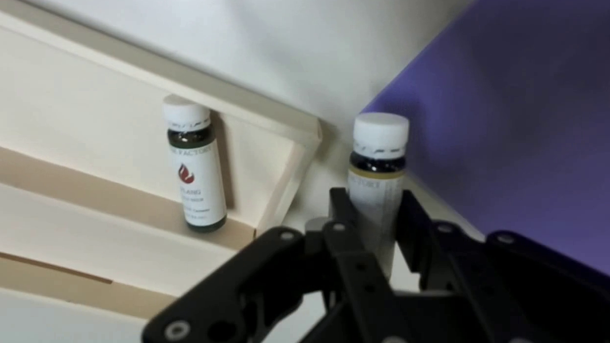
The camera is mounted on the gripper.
At which pixel can you see a similar bottle, and how far away, in inches? Answer in JSON. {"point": [200, 183], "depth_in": 8}
Can you tell me which is farther away, the small bottle at (380, 183) or the point at (500, 99)? Answer in JSON. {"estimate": "point at (500, 99)"}
